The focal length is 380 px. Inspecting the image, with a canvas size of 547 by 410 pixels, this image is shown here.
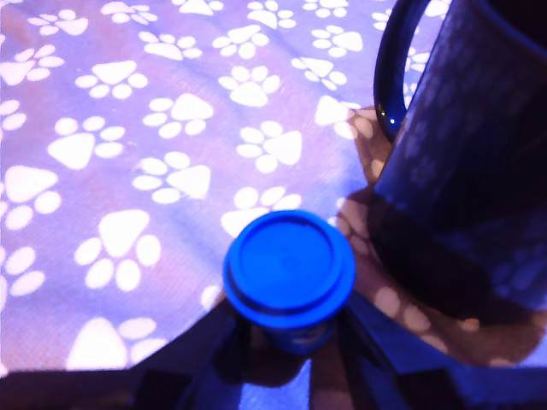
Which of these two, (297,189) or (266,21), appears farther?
(266,21)

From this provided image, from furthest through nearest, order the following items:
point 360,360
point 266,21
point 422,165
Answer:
point 266,21
point 422,165
point 360,360

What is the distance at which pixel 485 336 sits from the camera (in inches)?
5.41

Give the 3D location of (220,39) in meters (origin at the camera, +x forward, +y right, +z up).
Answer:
(0.232, -0.034, 0.101)

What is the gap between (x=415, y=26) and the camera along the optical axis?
0.520 ft

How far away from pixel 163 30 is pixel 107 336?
0.18 metres

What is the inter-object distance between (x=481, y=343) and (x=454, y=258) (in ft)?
0.12

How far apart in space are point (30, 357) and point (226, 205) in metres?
0.08

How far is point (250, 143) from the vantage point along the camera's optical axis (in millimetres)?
184

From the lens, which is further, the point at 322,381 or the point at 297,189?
the point at 297,189

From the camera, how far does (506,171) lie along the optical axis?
9.3 cm

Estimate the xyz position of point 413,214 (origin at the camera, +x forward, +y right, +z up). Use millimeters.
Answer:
(127, 45, -2)

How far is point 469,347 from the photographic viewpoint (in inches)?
5.27

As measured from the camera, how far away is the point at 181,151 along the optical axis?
0.584 ft

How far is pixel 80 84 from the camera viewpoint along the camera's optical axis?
0.20 m

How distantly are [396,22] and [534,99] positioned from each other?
9.5 centimetres

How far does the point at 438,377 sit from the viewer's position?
5.6 centimetres

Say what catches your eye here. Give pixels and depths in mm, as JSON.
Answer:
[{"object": "coffee cup", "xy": [479, 171], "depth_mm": 98}, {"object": "coffee capsule", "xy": [289, 267], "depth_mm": 96}]
